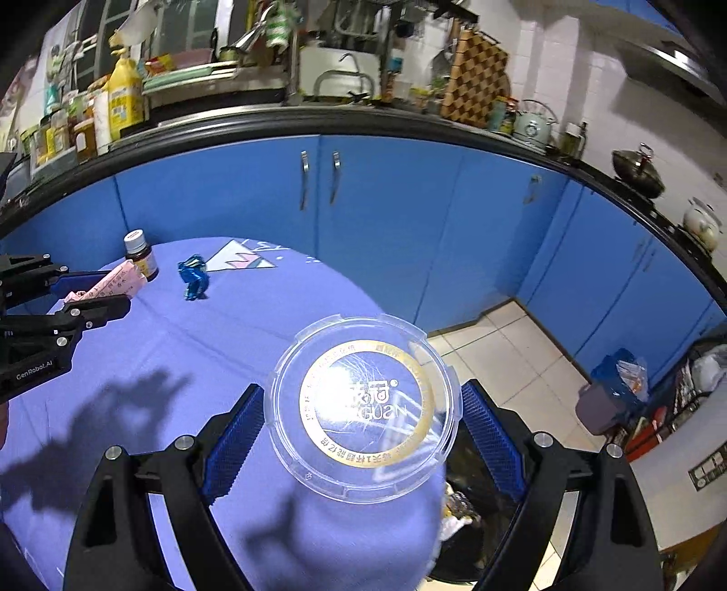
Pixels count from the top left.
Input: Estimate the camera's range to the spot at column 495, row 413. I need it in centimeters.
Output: 8.6 cm
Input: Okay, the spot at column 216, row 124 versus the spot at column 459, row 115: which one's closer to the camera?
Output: The spot at column 216, row 124
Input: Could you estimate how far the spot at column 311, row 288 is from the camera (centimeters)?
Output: 33.6 cm
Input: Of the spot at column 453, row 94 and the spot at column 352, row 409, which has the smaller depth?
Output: The spot at column 352, row 409
